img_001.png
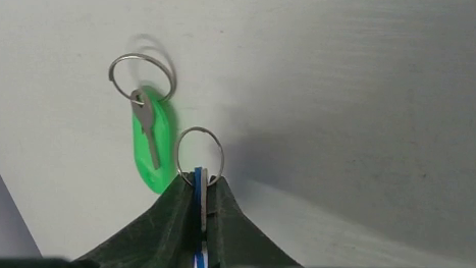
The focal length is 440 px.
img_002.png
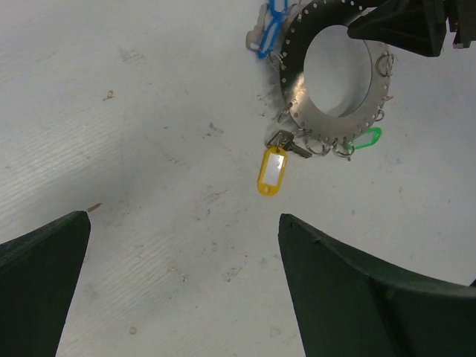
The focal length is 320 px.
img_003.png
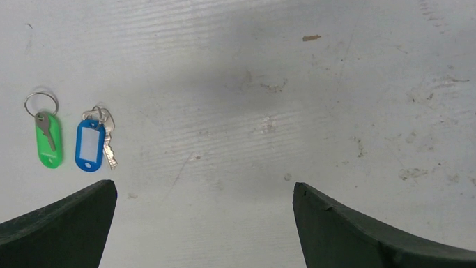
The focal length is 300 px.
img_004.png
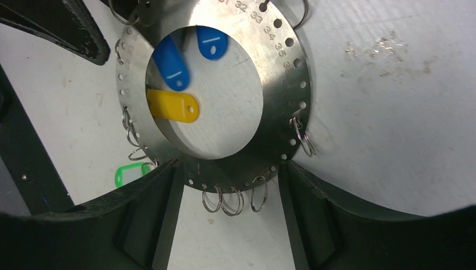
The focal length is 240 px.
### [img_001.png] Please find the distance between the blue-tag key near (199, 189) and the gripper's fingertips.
The distance separating the blue-tag key near (199, 189) from the fingertips is 0.023 m.

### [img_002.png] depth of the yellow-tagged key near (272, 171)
Relative to the camera, the yellow-tagged key near (272, 171) sits at a depth of 0.317 m.

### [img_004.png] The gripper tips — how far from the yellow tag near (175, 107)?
From the fingertips, the distance to the yellow tag near (175, 107) comes to 0.063 m.

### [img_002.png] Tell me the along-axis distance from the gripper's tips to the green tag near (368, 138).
Counting only the direction the gripper points, the green tag near (368, 138) is ahead of the jaw tips by 0.188 m.

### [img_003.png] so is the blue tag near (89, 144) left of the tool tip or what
yes

